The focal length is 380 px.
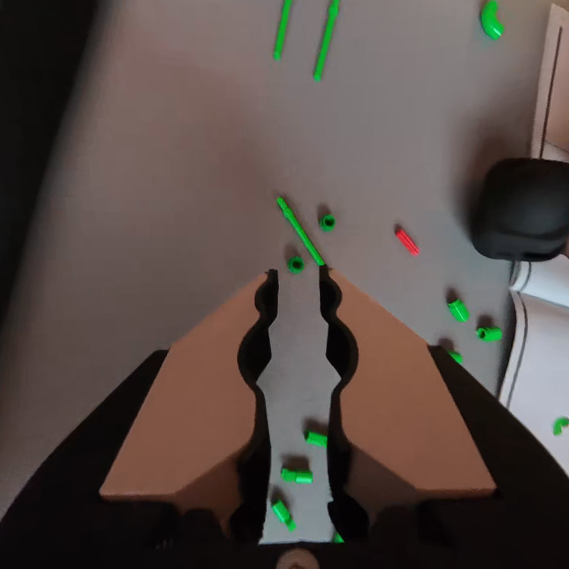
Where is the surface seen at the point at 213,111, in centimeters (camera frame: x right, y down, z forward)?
(-3.3, -8.1, 19.0)

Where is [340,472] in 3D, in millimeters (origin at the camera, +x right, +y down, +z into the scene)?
(11, 37, 71)

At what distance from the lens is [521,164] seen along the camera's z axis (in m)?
0.191

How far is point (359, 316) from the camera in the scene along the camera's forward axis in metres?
0.105

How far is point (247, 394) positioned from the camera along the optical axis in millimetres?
82

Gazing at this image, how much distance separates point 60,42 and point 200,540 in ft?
0.606

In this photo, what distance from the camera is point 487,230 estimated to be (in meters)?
0.192

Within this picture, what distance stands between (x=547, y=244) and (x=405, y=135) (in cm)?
9.4

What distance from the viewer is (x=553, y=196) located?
17.8 centimetres

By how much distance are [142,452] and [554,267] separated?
24.3 cm

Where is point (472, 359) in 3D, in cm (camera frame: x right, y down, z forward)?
(10.5, 4.2, 20.5)

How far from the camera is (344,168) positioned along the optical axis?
0.665ft

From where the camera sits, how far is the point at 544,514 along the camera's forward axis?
0.056 m

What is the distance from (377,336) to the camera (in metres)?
0.097

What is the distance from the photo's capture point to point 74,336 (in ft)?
0.529
